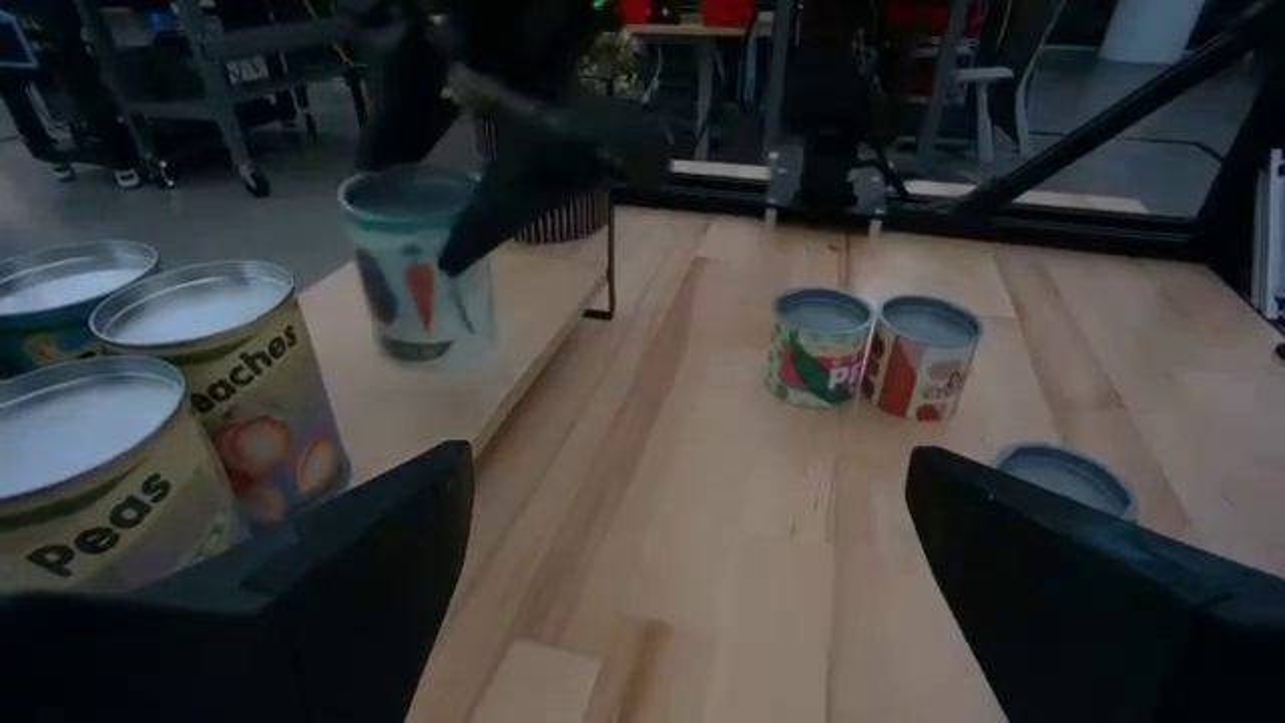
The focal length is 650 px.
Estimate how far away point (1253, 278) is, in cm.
55.6
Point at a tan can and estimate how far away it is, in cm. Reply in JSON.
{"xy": [926, 340], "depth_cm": 38.7}
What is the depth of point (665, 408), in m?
0.427
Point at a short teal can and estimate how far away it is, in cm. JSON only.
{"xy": [55, 280], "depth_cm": 25.6}
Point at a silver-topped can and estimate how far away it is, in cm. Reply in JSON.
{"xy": [824, 314], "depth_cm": 42.7}
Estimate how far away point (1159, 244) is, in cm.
63.3
